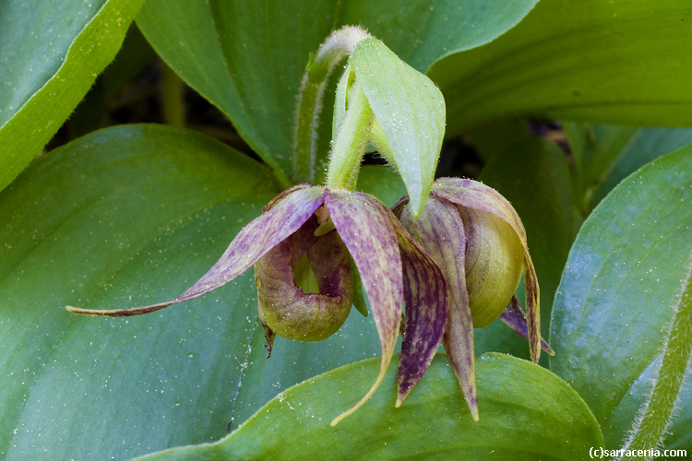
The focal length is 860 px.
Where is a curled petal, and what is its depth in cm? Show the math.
Pixel: (241, 248)
Edge pixels: (77, 313), (322, 198)
Span in pixels = √((322 - 77)² + (313 - 198)²) = 271 px
Real span ≈ 2.3 cm
Depth = focal length · real span / span in pixels = 860 · 2.3 / 271 = 7.3 cm
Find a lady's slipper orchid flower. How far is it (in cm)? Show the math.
Pixel: (330, 267)
Edge pixels: (70, 309), (447, 303)
Span in pixels = √((447 - 70)² + (309 - 303)²) = 377 px
Real span ≈ 3.2 cm
Depth = focal length · real span / span in pixels = 860 · 3.2 / 377 = 7.3 cm
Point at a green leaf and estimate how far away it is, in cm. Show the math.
Pixel: (419, 420)
Edge pixels: (146, 457), (585, 409)
Span in pixels = √((585 - 146)² + (457 - 409)²) = 442 px
Real span ≈ 3.9 cm
Depth = focal length · real span / span in pixels = 860 · 3.9 / 442 = 7.6 cm
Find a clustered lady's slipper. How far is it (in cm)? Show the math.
Pixel: (374, 238)
Edge pixels: (304, 79), (477, 419)
Span in pixels = √((477 - 304)² + (419 - 79)²) = 381 px
Real span ≈ 3.3 cm
Depth = focal length · real span / span in pixels = 860 · 3.3 / 381 = 7.4 cm
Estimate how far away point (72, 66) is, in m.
0.084
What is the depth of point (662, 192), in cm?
9.6
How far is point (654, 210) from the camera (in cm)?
9.5
